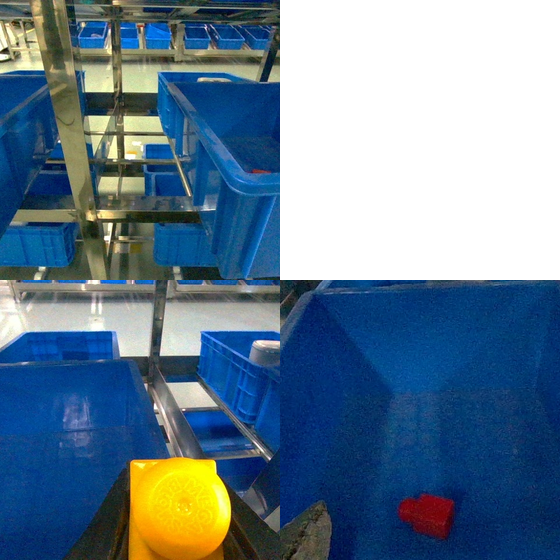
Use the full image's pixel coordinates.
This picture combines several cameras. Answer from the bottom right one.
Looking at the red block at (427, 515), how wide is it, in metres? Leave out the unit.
0.059
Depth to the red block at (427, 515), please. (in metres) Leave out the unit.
0.402
